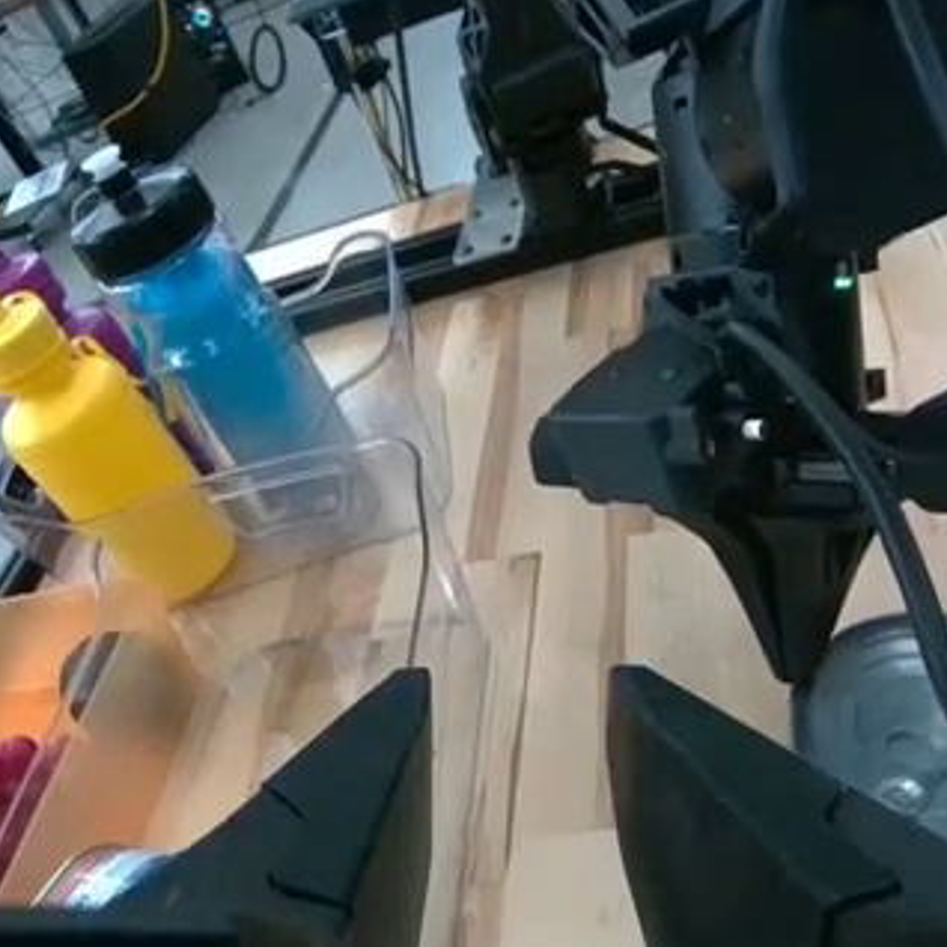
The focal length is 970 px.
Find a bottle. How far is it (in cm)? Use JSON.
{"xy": [81, 430], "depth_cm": 48.9}
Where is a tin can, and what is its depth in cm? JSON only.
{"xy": [108, 868], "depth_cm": 33.8}
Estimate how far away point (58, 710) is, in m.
0.511
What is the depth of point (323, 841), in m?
0.066
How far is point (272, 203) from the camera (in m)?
3.650
